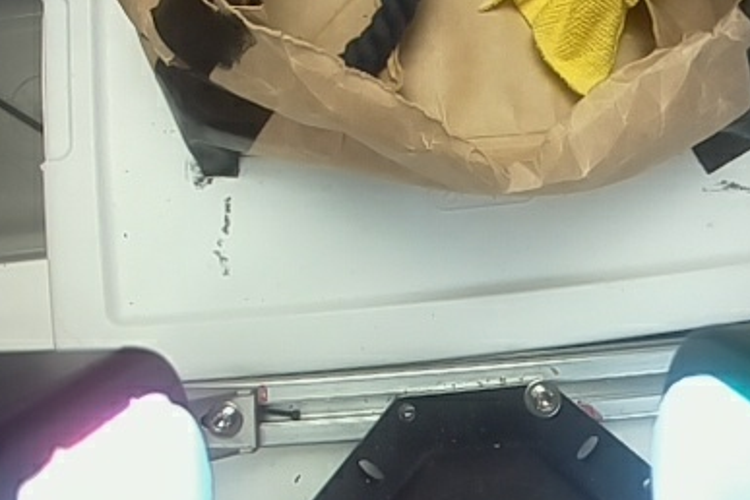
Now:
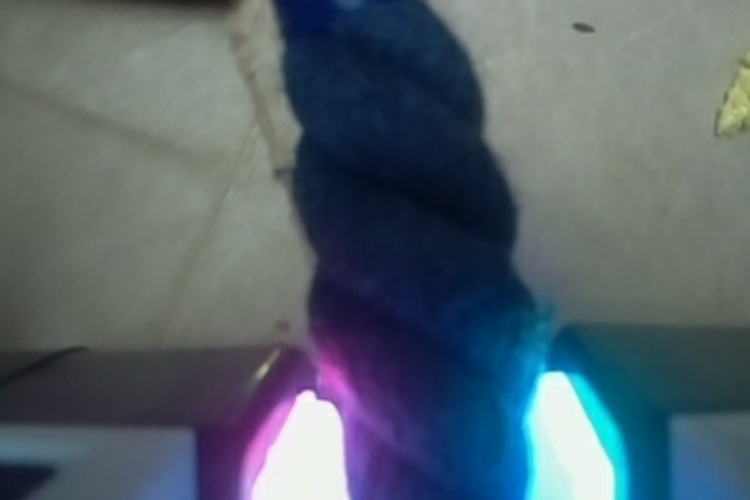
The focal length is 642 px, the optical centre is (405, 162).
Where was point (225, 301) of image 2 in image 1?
[347, 7]
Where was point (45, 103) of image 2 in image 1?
out of view
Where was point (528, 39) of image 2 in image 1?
out of view
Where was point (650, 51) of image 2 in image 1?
out of view
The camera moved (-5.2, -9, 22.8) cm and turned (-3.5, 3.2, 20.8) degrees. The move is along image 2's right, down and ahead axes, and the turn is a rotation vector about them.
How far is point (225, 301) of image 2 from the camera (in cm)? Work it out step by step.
In image 1: (347, 7)
Lens distortion: small
Without the rotation = (347, 7) rotated by (3.5, -3.2, -20.8) degrees = (250, 2)
Shift in y = 2 - 301 = -299 px
Pixels from centre = 2 - 162 = -160 px
Depth = (focal length * move down - pixels from centre * move ahead) / shift = (642 * (-9) - (-160) * 22.8) / (-299) = (-5778 - (-3648)) / (-299) = -2130 / (-299) = 7.1 cm
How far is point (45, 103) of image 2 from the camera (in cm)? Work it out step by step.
In image 1: out of view, so can't triangulate
Depth ~ 7.0 cm
